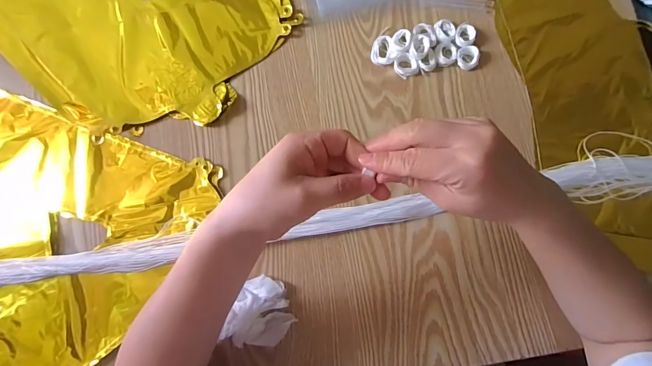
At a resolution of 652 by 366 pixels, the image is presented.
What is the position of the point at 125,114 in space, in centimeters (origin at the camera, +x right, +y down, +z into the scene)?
(-23.6, -8.1, 45.8)

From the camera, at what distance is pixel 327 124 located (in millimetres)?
442

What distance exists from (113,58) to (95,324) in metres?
0.319

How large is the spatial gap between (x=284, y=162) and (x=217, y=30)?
12.04 inches

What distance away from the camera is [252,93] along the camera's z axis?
0.458 m

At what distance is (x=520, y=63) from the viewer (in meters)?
0.439

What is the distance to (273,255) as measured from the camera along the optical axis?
16.36 inches

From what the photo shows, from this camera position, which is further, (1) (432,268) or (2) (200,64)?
(2) (200,64)

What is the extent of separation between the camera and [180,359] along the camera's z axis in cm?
31.0

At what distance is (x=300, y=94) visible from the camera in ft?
1.484

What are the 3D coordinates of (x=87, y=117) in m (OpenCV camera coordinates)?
(-0.281, -0.077, 0.461)

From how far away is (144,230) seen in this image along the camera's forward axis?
429mm

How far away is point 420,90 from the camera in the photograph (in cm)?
44.0

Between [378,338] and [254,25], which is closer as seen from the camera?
[378,338]

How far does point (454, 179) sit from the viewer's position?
222 millimetres

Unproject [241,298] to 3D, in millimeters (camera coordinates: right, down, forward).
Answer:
(-90, 124, 398)

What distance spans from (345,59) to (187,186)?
0.789 ft

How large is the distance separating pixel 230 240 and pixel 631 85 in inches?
19.07

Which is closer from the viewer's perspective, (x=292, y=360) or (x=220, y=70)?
(x=292, y=360)

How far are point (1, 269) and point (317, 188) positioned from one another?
0.399 m

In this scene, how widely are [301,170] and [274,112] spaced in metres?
0.218
